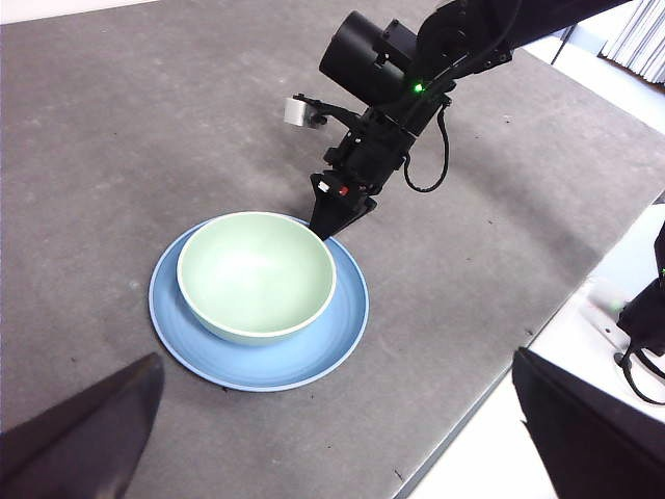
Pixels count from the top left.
The bowl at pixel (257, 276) closer than 69 centimeters to the fingertips?
=> Yes
Tell me the distance from the viewpoint to the blue plate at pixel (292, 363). [centimetres]
=> 41.9 centimeters
Horizontal alignment with the blue plate requires moving which way, left or right?
=> Left
